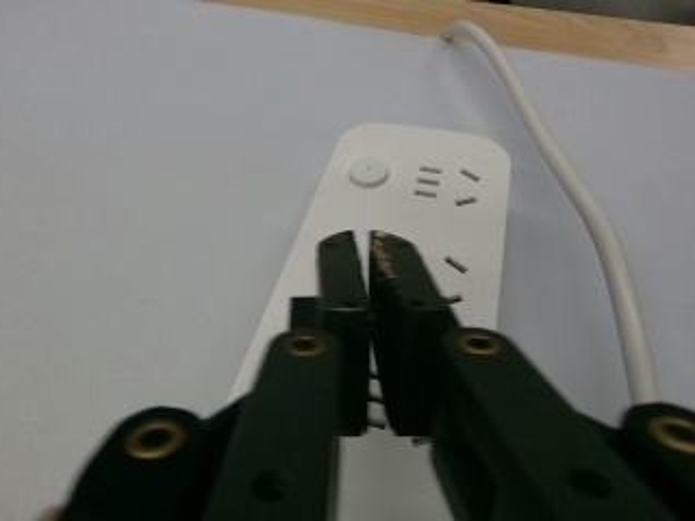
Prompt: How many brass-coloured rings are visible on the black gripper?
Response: Four rings

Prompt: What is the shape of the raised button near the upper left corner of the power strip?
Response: Round

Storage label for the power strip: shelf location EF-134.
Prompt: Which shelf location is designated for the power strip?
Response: The power strip is designated for shelf location EF-134.

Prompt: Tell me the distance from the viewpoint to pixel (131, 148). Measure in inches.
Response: 9.5 inches

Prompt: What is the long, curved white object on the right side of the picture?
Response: A thick white cable

